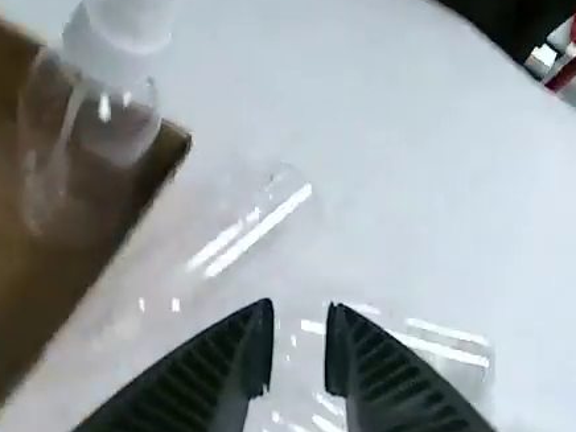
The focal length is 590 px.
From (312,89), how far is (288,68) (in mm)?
19

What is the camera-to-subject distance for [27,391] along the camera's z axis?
0.22 m

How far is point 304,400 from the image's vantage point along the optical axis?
10.26 inches

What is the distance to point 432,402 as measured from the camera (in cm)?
10.0

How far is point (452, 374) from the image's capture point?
11.69 inches

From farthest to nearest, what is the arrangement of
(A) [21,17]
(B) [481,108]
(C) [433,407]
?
(B) [481,108]
(A) [21,17]
(C) [433,407]

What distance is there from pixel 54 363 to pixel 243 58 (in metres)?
0.20

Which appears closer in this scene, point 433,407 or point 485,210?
point 433,407

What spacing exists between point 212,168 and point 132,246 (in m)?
0.06

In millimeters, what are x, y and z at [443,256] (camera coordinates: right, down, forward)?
(87, 23, 330)

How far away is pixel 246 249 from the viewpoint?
285 millimetres

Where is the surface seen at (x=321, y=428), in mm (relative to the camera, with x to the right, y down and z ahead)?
(15, 93, 258)

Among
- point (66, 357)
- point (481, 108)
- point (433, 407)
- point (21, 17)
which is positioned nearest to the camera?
point (433, 407)

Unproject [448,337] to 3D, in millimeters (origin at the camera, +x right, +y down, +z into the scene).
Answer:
(84, 63, 305)

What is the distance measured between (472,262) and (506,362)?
0.06 metres

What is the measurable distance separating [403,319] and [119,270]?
141mm

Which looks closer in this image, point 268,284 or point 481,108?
point 268,284

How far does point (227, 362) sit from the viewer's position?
0.380 feet

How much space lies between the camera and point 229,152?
31.0 cm

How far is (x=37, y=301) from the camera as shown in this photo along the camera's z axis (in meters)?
0.24

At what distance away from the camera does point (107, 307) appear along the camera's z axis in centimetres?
24.7

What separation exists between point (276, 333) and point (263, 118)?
0.12m
